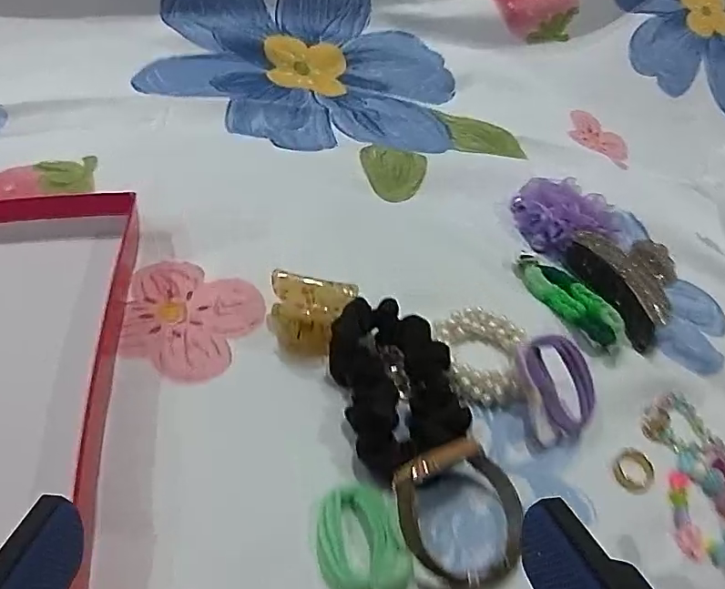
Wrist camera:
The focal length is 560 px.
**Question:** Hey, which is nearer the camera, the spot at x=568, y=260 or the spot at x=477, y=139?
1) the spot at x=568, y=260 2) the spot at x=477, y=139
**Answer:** 1

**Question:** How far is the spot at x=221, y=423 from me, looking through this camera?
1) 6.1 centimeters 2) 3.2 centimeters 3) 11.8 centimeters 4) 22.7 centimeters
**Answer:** 4

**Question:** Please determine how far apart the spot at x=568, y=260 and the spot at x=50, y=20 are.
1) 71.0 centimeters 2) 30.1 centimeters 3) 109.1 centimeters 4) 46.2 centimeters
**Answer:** 4

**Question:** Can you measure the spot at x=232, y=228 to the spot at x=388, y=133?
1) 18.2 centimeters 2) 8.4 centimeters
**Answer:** 1

